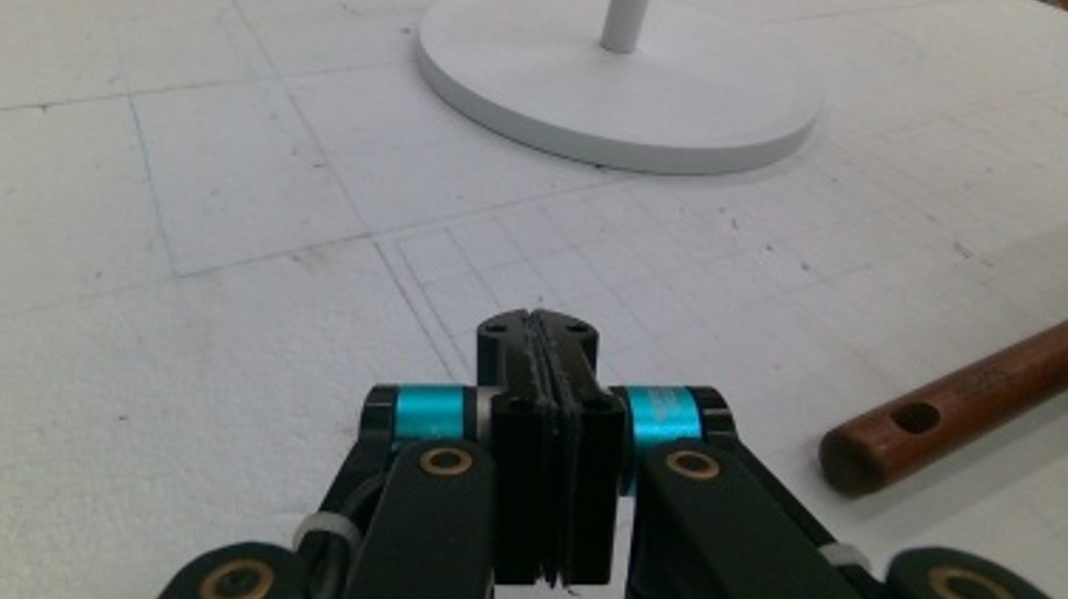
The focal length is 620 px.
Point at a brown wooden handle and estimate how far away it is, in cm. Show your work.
Position in the image: (887, 441)
Edge pixels: (941, 381), (967, 437)
Span in pixels = sqrt((967 - 941)**2 + (437 - 381)**2) = 62 px
Physical span ~ 1.6 cm
Depth = focal length * physical span / span in pixels = 620 * 1.6 / 62 = 16.0 cm
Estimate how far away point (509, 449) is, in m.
0.08
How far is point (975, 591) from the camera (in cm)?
5.3
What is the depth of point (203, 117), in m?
0.26
